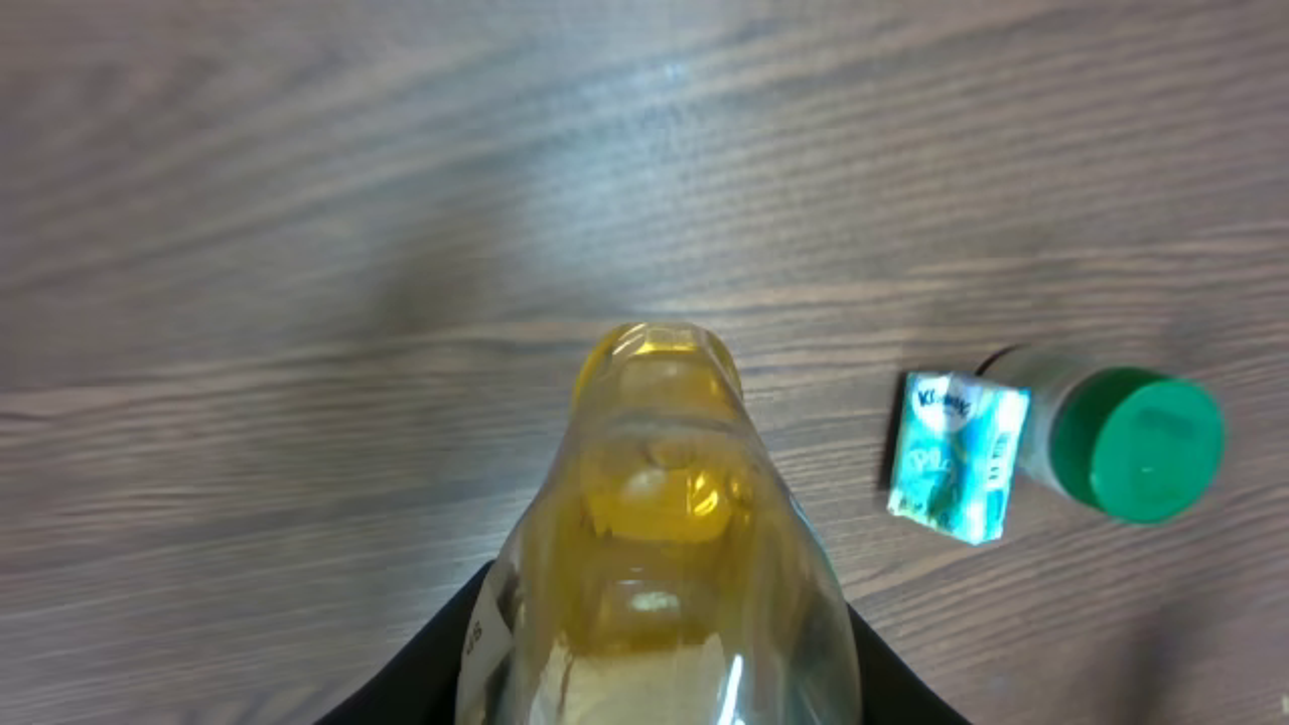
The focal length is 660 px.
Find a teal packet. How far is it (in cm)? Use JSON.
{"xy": [963, 411], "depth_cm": 30.8}
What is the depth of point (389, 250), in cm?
28.5
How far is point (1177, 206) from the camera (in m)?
0.35
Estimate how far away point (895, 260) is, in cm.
32.8
